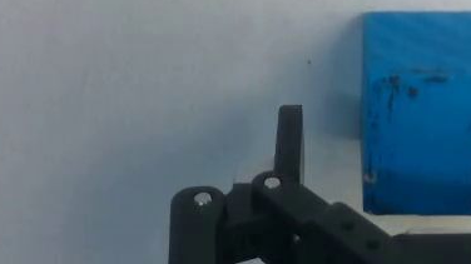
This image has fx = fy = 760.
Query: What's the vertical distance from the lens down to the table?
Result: 9.9 inches
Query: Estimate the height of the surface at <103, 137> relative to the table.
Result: 0.0 inches
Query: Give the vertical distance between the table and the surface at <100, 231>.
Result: 0.0 inches
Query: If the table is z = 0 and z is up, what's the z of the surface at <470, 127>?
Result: 2.1 inches
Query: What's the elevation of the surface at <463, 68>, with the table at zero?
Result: 1.8 inches
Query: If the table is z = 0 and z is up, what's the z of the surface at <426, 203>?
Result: 2.1 inches
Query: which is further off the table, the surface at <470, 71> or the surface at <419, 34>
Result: the surface at <470, 71>
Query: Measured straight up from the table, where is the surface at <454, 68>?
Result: 1.8 inches
